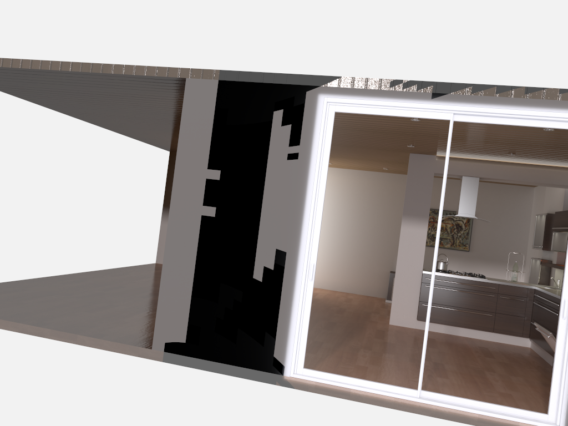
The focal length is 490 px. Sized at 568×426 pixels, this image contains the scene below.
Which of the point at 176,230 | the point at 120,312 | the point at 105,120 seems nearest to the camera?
the point at 176,230

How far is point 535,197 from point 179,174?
310 inches

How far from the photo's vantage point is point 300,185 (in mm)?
4568

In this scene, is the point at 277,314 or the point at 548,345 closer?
the point at 277,314

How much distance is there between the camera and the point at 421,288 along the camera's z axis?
753 cm

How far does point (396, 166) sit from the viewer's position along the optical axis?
9488 millimetres

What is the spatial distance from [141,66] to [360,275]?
7.11m

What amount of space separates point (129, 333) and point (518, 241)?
802 cm

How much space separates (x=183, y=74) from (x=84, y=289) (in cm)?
413

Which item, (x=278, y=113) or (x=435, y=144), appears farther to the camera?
(x=435, y=144)

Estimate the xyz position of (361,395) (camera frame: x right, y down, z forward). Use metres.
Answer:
(0.69, 1.62, 4.37)

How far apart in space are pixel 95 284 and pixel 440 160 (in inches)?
230

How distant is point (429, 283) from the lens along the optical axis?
24.6ft

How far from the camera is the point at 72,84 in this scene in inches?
227

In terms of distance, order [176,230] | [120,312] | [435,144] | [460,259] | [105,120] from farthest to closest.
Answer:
1. [460,259]
2. [105,120]
3. [435,144]
4. [120,312]
5. [176,230]

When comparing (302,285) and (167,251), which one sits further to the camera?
(167,251)

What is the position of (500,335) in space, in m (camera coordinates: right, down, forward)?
(3.22, 1.82, 7.32)

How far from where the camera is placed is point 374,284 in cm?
1065

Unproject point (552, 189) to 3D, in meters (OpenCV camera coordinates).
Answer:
(4.52, -0.39, 8.28)

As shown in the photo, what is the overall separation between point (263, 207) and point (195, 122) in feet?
3.57

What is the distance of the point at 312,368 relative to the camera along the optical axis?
488 centimetres

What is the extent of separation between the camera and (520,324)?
7195mm

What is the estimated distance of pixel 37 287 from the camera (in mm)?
7166
